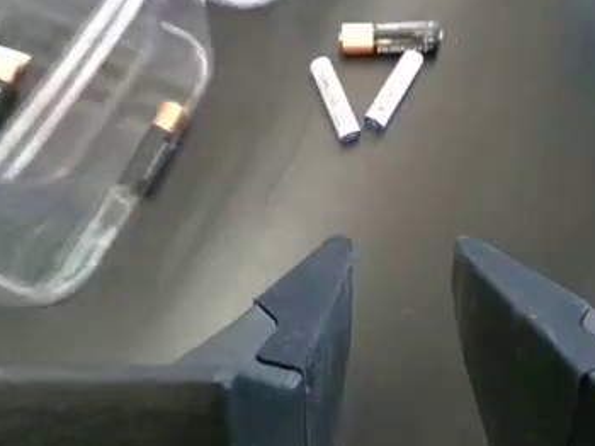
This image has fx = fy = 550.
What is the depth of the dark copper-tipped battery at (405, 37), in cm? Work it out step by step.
Physical size ~ 5.1 cm
Endpoints: (339, 39), (442, 36)
Size in the image = sqrt((442 - 339)**2 + (39 - 36)**2) = 103 px
Depth = focal length * physical size / size in the image = 550 * 5.1 / 103 = 27.2 cm
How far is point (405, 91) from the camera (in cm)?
27.0
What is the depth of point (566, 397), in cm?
6.1
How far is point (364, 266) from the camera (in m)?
0.241
